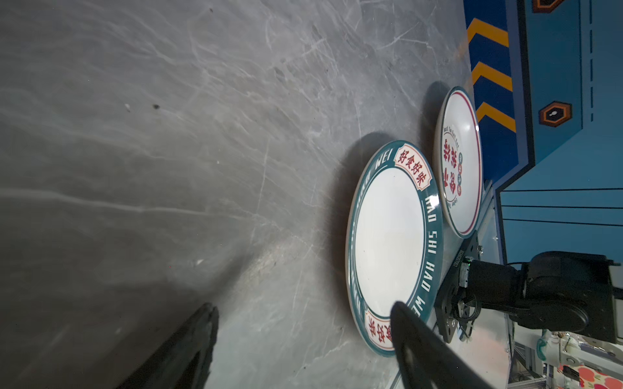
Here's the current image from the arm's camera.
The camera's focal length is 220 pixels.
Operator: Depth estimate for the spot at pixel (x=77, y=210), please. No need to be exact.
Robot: Around 3in.
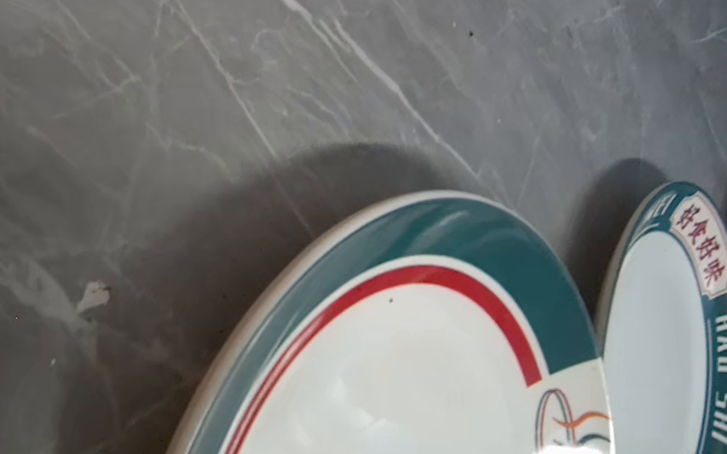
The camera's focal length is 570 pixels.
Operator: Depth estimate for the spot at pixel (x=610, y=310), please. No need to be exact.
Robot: Around 10in.
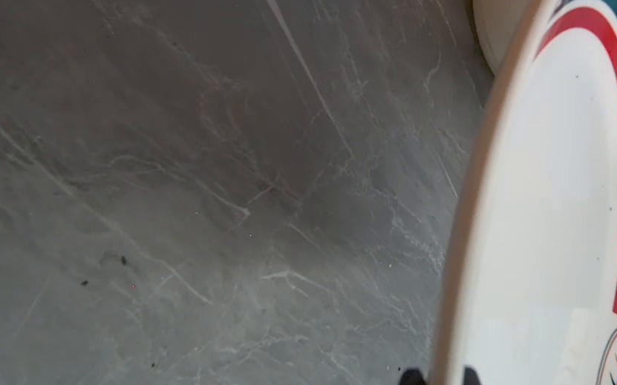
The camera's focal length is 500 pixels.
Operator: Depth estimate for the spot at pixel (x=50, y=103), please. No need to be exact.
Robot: Around 8in.
